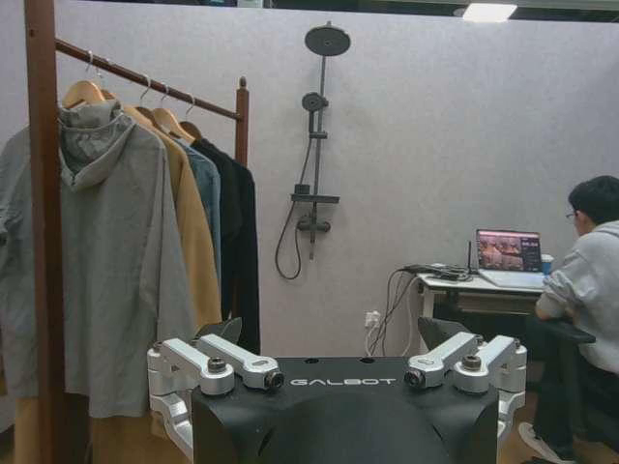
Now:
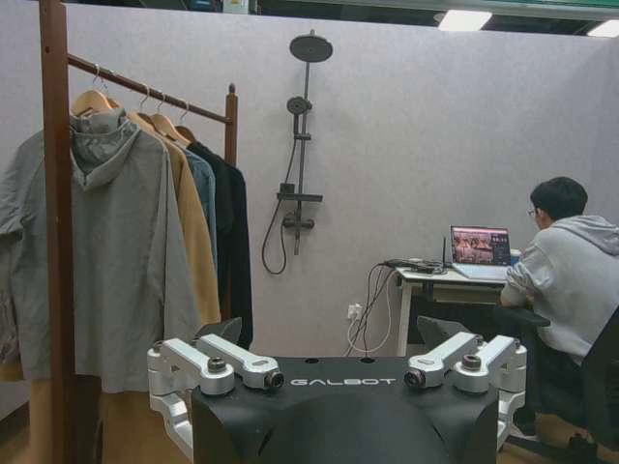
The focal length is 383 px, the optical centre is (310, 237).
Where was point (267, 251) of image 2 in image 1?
[281, 256]
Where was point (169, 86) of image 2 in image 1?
[178, 83]
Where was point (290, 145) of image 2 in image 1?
[305, 144]
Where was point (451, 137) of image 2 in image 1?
[476, 135]
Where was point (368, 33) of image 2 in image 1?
[388, 25]
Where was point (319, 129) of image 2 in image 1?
[336, 126]
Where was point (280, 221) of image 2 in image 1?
[294, 224]
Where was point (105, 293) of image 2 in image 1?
[97, 306]
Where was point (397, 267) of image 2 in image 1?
[418, 273]
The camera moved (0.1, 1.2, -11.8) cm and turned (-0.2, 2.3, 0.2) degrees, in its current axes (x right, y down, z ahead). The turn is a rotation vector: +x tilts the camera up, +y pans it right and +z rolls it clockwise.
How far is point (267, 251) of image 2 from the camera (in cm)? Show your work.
In image 1: (281, 256)
Lens distortion: small
Without the rotation = (281, 256) rotated by (0.2, -2.3, -0.2) degrees = (266, 255)
Parallax in y = 255 - 251 = 4 px, too small to triangulate
Estimated depth: about 246.6 cm
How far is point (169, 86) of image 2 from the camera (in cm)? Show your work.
In image 1: (178, 83)
Lens distortion: small
Without the rotation = (178, 83) rotated by (0.2, -2.3, -0.2) degrees = (160, 80)
Parallax in x = 160 - 169 = -9 px, too small to triangulate
Estimated depth: about 235.2 cm
